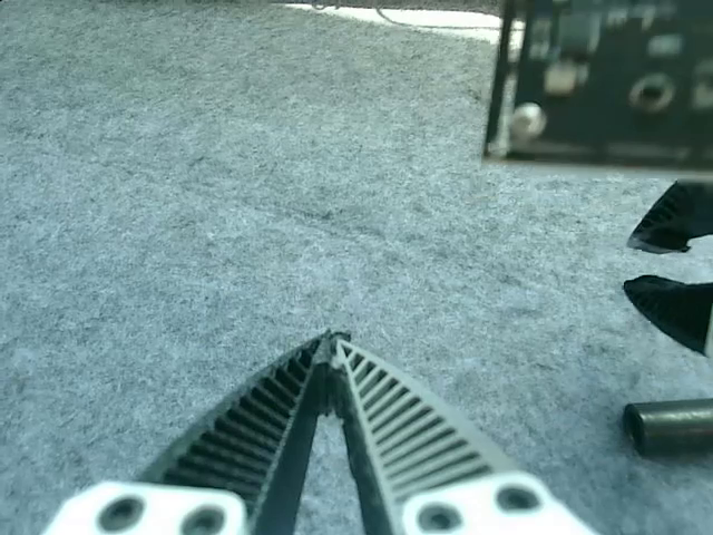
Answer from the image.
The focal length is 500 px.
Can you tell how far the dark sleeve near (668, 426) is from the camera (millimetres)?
about 173 mm

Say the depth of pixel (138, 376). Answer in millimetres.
about 218 mm

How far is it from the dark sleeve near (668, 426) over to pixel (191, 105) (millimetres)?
about 298 mm

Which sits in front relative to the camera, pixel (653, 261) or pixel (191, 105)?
pixel (653, 261)

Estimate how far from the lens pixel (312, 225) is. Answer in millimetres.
about 254 mm

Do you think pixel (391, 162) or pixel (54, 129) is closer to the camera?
pixel (391, 162)

